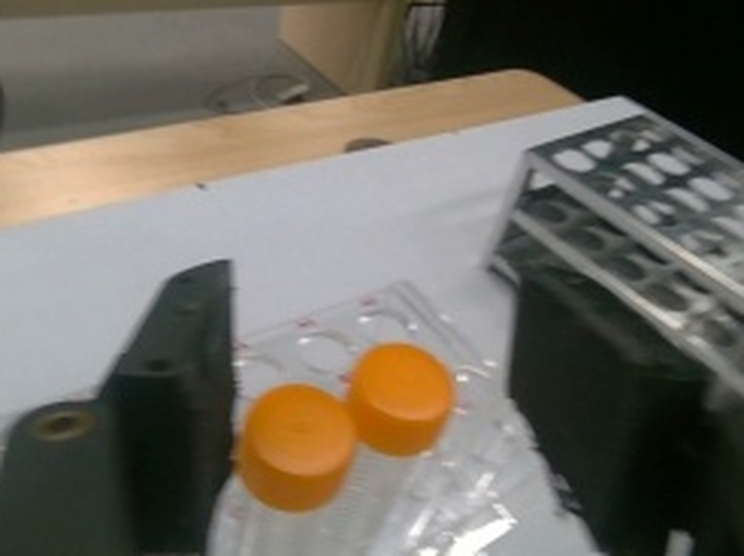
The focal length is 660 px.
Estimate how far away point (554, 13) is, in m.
1.274
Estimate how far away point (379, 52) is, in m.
1.789
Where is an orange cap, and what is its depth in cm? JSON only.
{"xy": [297, 445], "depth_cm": 11.4}
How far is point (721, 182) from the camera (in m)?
0.310
